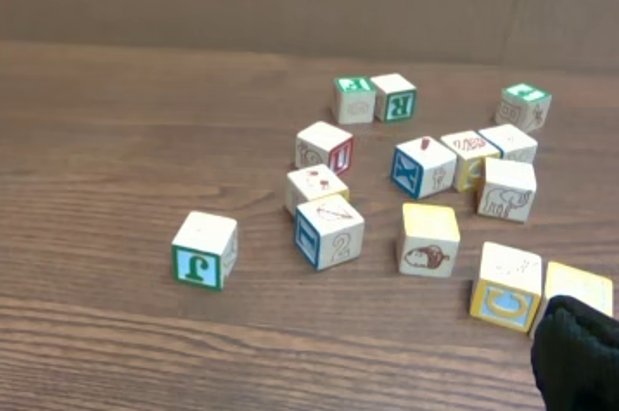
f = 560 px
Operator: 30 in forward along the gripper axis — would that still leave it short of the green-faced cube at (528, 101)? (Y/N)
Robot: N
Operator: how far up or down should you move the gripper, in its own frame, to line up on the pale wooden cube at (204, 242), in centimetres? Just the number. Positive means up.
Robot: -12.4
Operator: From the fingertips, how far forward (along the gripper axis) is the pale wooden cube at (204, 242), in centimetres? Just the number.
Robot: 18.4
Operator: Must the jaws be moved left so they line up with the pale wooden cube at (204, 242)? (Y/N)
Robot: Y
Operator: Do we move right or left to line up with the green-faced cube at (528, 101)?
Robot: right
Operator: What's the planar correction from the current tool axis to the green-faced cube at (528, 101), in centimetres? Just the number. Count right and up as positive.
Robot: [23.9, -10.8]
